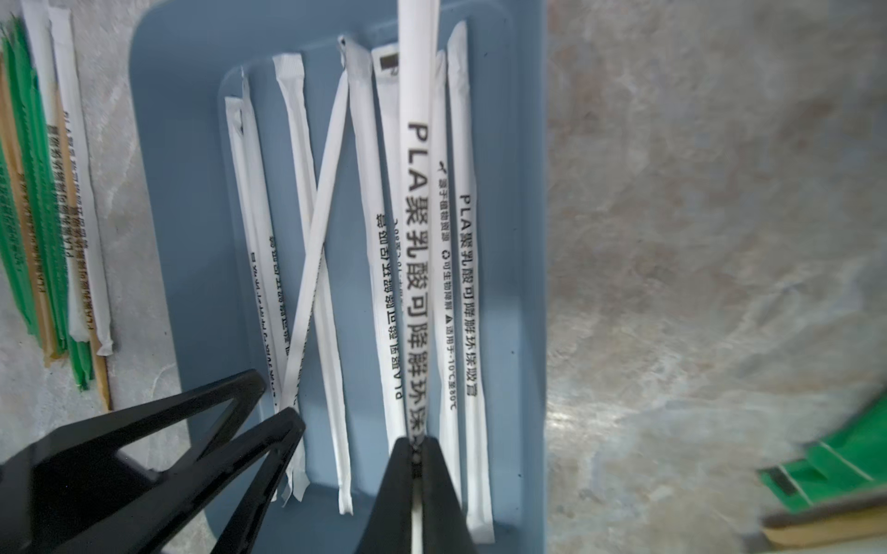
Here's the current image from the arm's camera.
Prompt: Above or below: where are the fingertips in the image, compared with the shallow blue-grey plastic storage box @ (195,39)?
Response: The fingertips appear below the shallow blue-grey plastic storage box @ (195,39) in the image.

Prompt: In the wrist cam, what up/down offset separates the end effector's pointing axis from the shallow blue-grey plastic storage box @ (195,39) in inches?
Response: Should be 4.6 inches up.

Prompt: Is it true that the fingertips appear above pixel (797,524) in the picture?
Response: Yes.

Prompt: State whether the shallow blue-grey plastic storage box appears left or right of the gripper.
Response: Should be left.

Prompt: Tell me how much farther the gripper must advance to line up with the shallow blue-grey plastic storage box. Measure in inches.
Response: Something like 4.7 inches.

